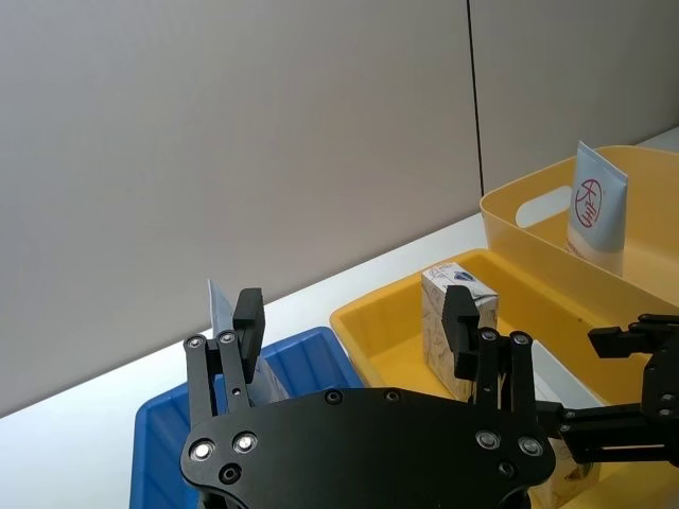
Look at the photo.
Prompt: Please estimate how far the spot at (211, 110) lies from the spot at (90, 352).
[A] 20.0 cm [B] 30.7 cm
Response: B

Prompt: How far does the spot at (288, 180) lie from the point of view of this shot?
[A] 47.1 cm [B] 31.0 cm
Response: A

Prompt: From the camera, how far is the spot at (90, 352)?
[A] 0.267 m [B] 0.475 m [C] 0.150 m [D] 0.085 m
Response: B

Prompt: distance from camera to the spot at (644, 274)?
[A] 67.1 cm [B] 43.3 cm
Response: B

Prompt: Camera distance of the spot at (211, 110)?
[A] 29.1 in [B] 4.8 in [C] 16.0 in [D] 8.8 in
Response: C

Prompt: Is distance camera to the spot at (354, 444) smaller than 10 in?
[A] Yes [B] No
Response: A

